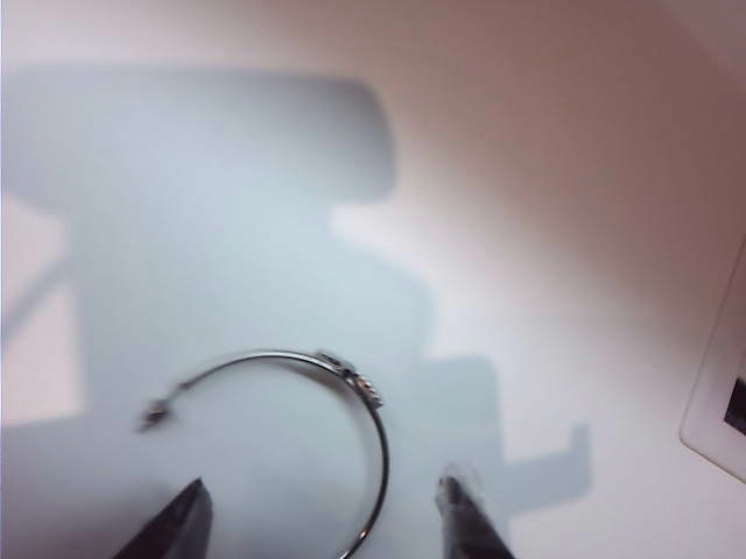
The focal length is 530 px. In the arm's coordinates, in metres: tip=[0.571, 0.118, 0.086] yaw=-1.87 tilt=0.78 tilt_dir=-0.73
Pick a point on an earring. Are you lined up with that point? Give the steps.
Earring: pixel (365, 389)
Spot straight below the gripper: (294, 454)
Error right in the image: about 0.016 m
Error up in the image: about 0.014 m
Image right, in the arm's axes = (cos(yaw), sin(yaw)) = (cos(-1.87), sin(-1.87)) = (-0.295, -0.956)
Image up, in the arm's axes = (-sin(yaw), cos(yaw)) = (0.956, -0.295)
Move = error right * image right + error up * image up = 0.016 * (-0.295, -0.956) + 0.014 * (0.956, -0.295) = (0.009, -0.019) m
Goal = tip + move = (0.571, 0.118) + (0.009, -0.019) = (0.580, 0.099) m
Distance to move = sqrt(0.009^2 + (-0.019)^2) = 0.021 m
Lined up (within 0.02 m)? 0.021 >= 0.02, so no
